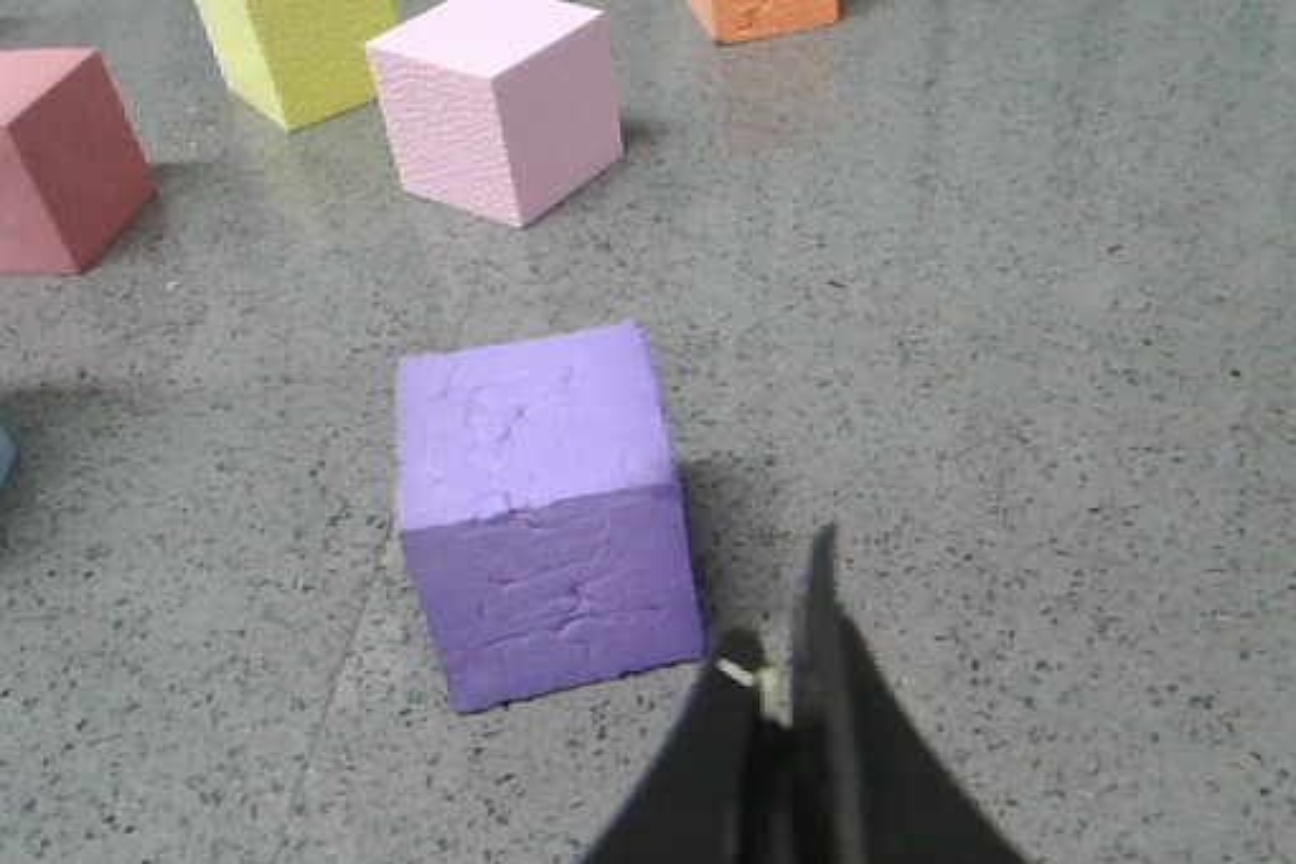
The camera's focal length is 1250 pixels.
In real life, the purple cube at 545,532 is about 0.081 m long.
The true width of the purple cube at 545,532 is 0.058 m.
